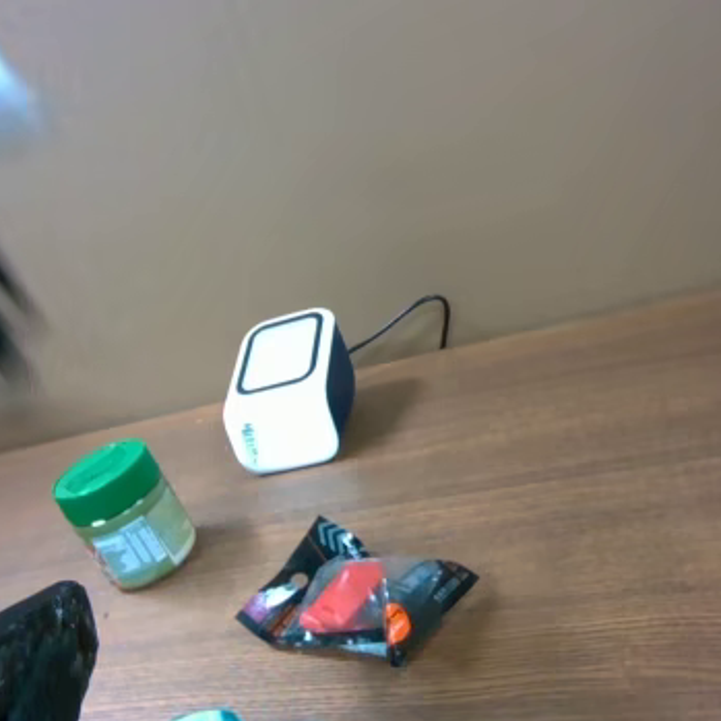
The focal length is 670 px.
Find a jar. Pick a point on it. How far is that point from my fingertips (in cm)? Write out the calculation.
Where the fingertips would meet: at (415, 616), depth ≈ 9.5 cm
Jar: at (114, 494), depth ≈ 42.6 cm
Ahead = object depth - fingertip depth = 42.6 - 9.5 = 33.1 cm
Right of the fingertips ≈ -19.3 cm
Down from the fingertips ≈ 4.5 cm
Total distance = √(ahead² + right² + down²) = √(33.1² + (-19.3)² + 4.5²) = 38.6 cm
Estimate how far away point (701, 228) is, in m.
0.57
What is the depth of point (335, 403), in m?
0.54
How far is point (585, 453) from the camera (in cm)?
43.3
